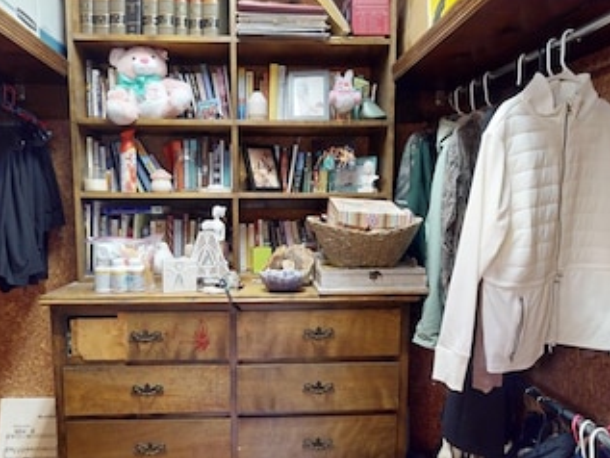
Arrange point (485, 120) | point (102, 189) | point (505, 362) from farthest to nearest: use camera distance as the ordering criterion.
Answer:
point (102, 189), point (485, 120), point (505, 362)

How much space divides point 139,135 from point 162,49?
0.34m

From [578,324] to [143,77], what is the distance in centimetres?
153

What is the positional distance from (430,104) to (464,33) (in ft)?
2.25

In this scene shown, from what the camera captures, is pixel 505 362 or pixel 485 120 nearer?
pixel 505 362

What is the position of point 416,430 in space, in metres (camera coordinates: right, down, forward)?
(0.47, 0.88, 2.04)

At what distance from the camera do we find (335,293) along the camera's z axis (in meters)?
1.47

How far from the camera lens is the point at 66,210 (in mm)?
1850

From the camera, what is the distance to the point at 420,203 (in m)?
1.69

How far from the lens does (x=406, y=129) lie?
78.1 inches

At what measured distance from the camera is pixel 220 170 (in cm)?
183

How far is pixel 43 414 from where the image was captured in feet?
6.03

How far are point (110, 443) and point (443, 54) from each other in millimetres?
1567

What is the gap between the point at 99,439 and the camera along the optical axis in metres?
1.39

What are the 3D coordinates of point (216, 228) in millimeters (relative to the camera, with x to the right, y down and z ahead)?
(-308, 0, 1584)

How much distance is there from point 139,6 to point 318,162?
0.85 meters

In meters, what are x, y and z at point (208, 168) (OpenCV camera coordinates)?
(-0.38, -0.23, 1.83)

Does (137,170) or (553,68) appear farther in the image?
(137,170)

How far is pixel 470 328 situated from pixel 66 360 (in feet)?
3.81

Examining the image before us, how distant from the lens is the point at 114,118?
5.26ft

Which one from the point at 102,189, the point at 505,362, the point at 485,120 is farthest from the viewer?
the point at 102,189

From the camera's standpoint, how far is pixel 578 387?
4.39ft

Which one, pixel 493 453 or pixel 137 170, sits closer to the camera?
pixel 493 453
